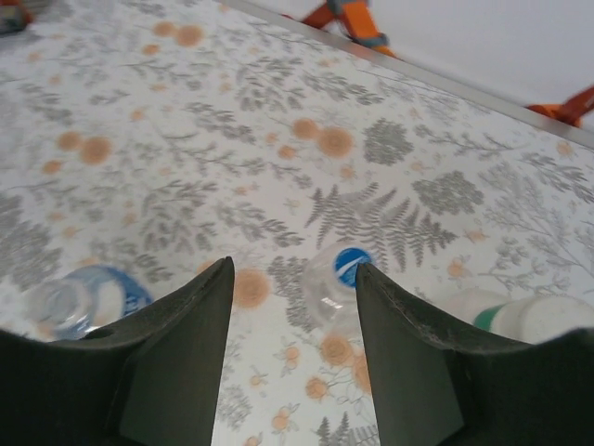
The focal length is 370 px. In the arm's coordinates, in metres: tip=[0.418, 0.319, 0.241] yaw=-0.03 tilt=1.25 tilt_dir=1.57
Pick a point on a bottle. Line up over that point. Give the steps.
Bottle: pixel (71, 306)
Going straight down, the gripper lands at: (313, 326)
Gap right in the picture ≈ -0.151 m
Gap up in the picture ≈ -0.004 m
Picture right, in the arm's axes = (cos(yaw), sin(yaw)) = (cos(-0.03), sin(-0.03)) = (1.000, -0.030)
Picture up, in the arm's axes = (-sin(yaw), cos(yaw)) = (0.030, 1.000)
Move = gap right × picture right + gap up × picture up = -0.151 × (1.000, -0.030) + (-0.004) × (0.030, 1.000) = (-0.151, 0.001) m
New position = tip + move = (0.418, 0.319) + (-0.151, 0.001) = (0.267, 0.320) m
Distance to move = √((-0.151)² + 0.001²) = 0.151 m
Lined up already (within 0.02 m)? 0.151 ≥ 0.02, so no
